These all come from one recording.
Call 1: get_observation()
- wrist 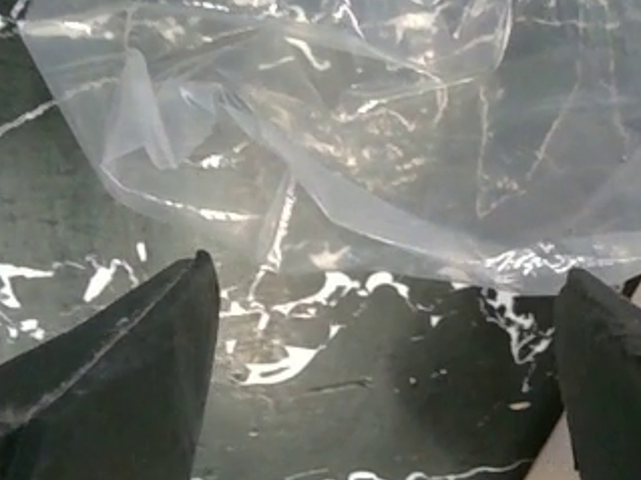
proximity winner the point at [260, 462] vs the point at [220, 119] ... The point at [220, 119]
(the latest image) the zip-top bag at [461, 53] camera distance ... 29.0 cm
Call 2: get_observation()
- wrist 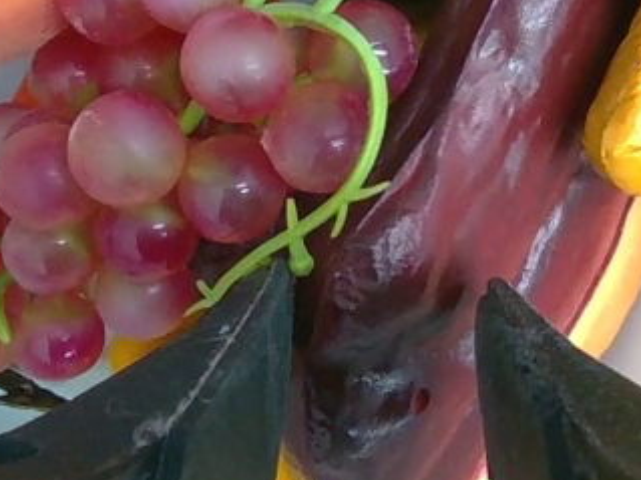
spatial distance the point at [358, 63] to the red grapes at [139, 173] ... 3.8 cm
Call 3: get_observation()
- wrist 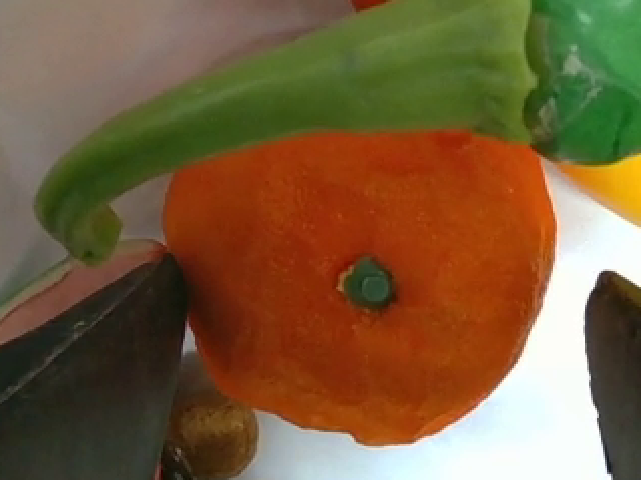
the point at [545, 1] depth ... 7.1 cm
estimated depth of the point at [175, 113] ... 8.8 cm
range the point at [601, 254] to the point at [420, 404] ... 6.8 cm
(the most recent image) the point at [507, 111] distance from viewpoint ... 7.4 cm
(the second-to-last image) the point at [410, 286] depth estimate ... 14.1 cm
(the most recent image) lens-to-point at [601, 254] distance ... 18.5 cm
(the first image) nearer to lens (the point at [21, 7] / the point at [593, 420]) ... The point at [593, 420]
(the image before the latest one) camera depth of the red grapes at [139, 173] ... 13.7 cm
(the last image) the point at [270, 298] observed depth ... 14.1 cm
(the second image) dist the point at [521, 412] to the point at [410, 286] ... 5.1 cm
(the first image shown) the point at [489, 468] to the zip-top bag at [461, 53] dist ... 16.7 cm
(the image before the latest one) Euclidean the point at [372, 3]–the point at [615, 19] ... 4.1 cm
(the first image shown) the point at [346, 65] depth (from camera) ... 28.2 cm
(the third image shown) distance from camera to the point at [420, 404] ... 13.9 cm
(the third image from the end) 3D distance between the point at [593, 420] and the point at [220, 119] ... 18.4 cm
